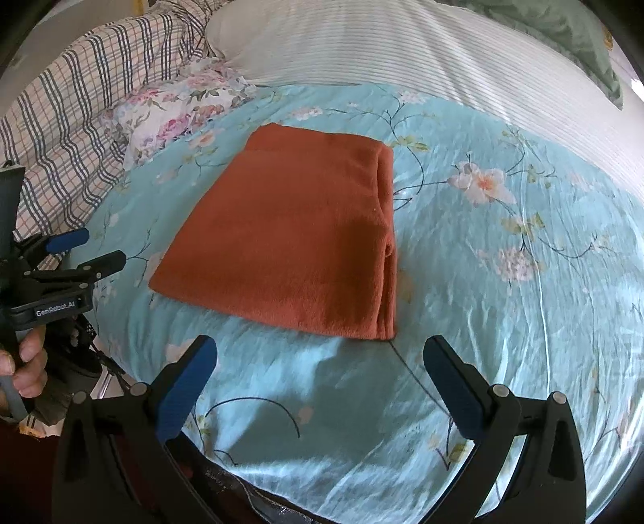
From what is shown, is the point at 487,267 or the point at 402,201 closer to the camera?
the point at 487,267

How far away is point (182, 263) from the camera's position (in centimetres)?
23.2

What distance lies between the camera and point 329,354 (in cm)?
19.4

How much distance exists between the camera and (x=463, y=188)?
0.297m

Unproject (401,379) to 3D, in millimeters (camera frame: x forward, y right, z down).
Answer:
(159, 59, 81)

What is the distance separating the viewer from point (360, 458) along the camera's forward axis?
12.5 cm

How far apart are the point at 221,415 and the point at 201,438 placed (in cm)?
3.4

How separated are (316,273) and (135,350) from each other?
22.3cm

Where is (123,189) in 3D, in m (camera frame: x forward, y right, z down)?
(0.429, -0.460, -0.181)

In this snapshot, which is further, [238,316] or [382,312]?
[238,316]

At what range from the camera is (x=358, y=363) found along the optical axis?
0.180 metres

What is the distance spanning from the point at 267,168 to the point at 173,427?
0.306 m

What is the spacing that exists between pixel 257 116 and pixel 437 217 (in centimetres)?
46.7

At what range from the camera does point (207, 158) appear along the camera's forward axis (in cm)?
42.8

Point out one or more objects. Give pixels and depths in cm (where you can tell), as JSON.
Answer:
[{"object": "rust-orange garment", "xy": [289, 233], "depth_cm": 23.1}, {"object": "floral bedspread", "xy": [503, 322], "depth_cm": 16.0}, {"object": "striped pillow", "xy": [402, 49]}]

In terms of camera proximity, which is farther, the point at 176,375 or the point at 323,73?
the point at 323,73

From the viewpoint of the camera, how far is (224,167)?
0.392 meters

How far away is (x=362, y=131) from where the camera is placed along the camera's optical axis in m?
0.397
